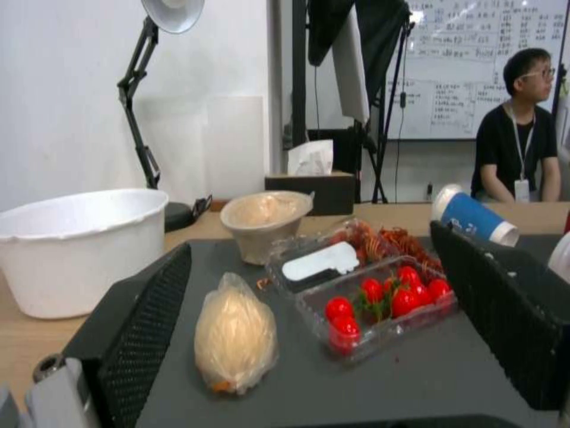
Identify the one closer to the camera: pixel <382, 282> or pixel <455, 339>. Answer: Pixel <455, 339>
For pixel <89, 44> and pixel <51, 345>, how much farther from the camera is the first? I need it in cm. Round it. Answer: 46cm
Which one is deeper in the image, pixel <47, 271> or pixel <92, 131>? Answer: Pixel <92, 131>
What's the distance from my viewpoint to pixel <366, 30>? I need it in cm. Round it. Answer: 126cm
Please estimate how far pixel <47, 271> lies from pixel <92, 131>. I need it in cm. Round it. Answer: 60cm
I'd like to know the distance between pixel <366, 30> and pixel <382, 282>. I need it in cm. Round it. Answer: 111cm
Distance, pixel <455, 339> to pixel <89, 44>? I need it in cm. Round it. Answer: 97cm
